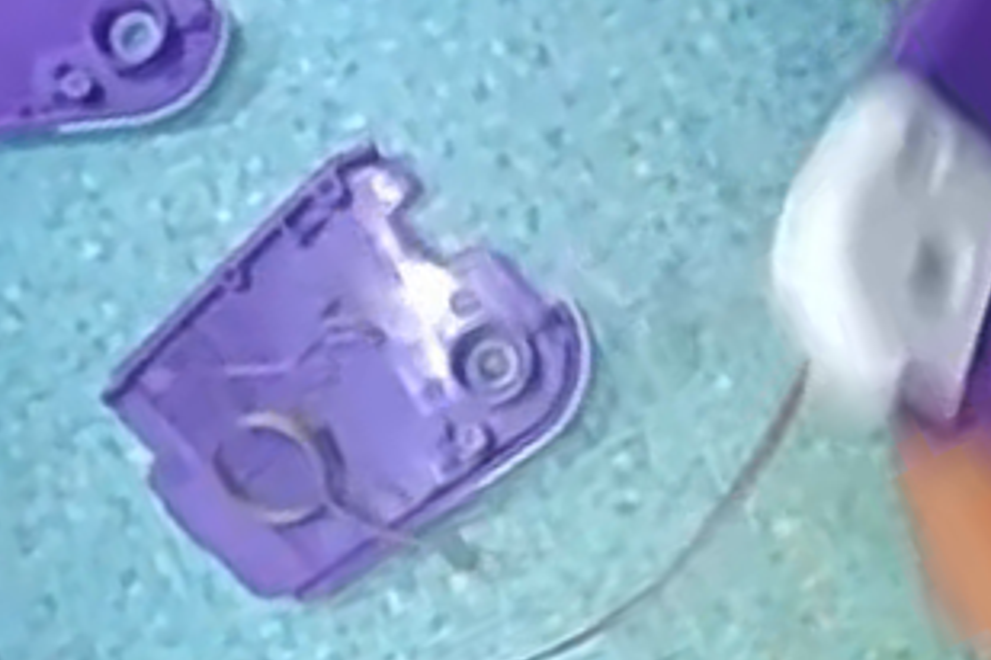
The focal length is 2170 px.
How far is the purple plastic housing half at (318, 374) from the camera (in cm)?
32.7
